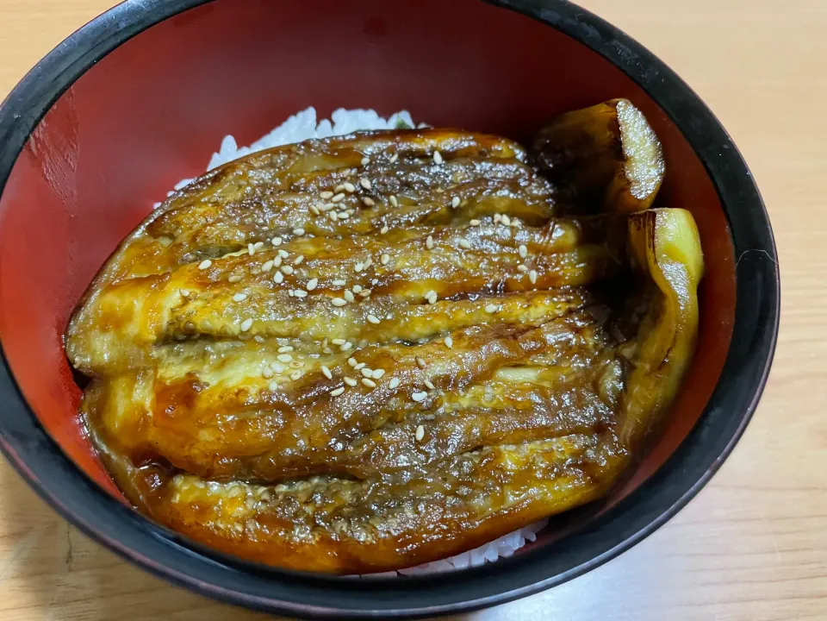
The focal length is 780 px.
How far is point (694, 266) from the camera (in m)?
0.142
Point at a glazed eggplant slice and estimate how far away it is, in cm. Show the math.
Position in the image: (389, 341)
Opposite edges: (83, 415), (699, 264)
Apparent size = sqrt((699 - 83)^2 + (415 - 264)^2) = 634 px
Actual size ≈ 11.5 cm
Depth = focal length * actual size / apparent size = 780 * 11.5 / 634 = 14.1 cm
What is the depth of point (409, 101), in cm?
18.9
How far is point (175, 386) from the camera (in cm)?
13.5
